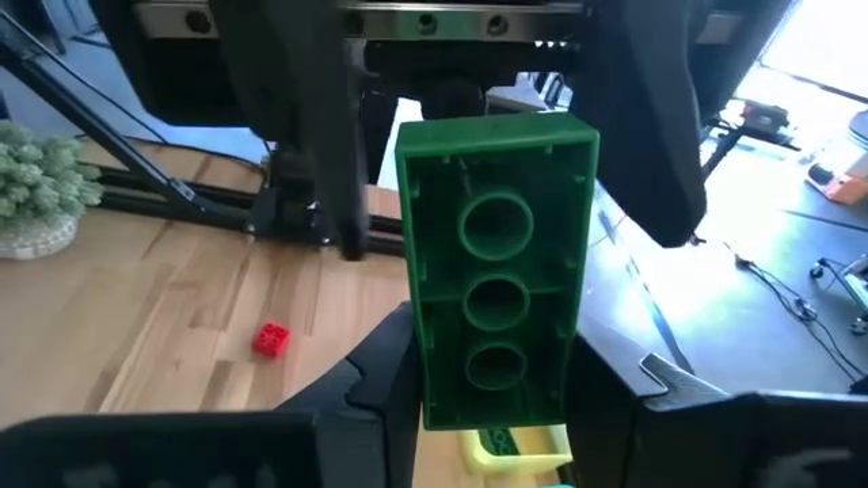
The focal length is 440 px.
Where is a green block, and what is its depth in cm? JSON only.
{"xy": [495, 171], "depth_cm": 8.0}
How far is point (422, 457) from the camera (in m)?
0.496
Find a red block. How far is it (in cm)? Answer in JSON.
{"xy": [273, 338], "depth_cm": 52.8}
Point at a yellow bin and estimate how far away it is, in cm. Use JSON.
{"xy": [540, 441], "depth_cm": 53.0}
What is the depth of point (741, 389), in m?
2.017
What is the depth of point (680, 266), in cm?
272.5
